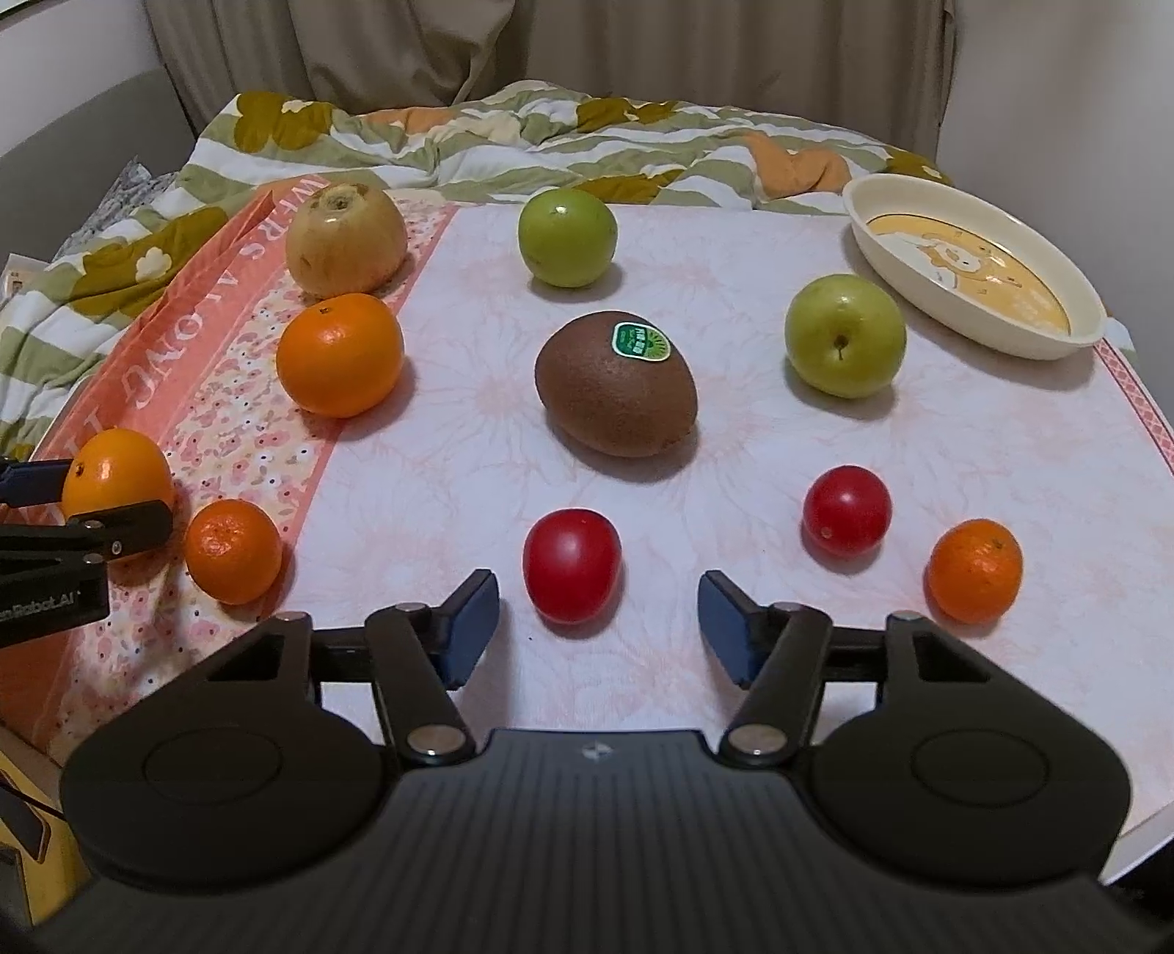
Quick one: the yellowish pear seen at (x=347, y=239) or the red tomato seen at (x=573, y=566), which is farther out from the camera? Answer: the yellowish pear
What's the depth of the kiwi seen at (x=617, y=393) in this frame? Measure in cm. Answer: 18.4 cm
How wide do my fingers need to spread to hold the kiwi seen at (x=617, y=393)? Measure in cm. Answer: 5.4 cm
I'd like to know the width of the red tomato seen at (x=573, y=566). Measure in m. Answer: 0.029 m
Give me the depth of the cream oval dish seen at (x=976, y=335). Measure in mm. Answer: 236 mm
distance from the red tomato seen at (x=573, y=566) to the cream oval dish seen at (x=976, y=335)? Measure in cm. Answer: 24.4 cm
